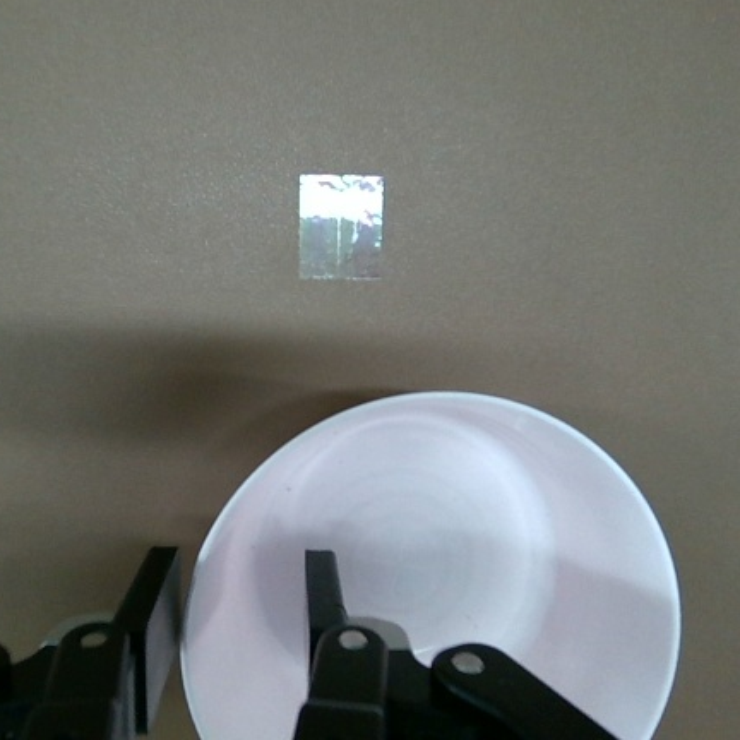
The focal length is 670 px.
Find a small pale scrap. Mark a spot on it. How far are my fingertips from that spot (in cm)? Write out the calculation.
Where the fingertips would meet: at (241, 587), depth ≈ 16.4 cm
Small pale scrap: at (340, 204), depth ≈ 19.2 cm
Ahead = object depth - fingertip depth = 19.2 - 16.4 = 2.8 cm
Right of the fingertips ≈ 2.7 cm
Down from the fingertips ≈ -10.0 cm
Total distance = sqrt(ahead^2 + right^2 + down^2) = sqrt(2.8^2 + 2.7^2 + (-10.0)^2) = 10.7 cm
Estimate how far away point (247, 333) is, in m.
0.19
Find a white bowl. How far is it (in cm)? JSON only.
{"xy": [480, 525], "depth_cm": 18.5}
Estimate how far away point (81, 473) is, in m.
0.19
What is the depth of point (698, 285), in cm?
19.8
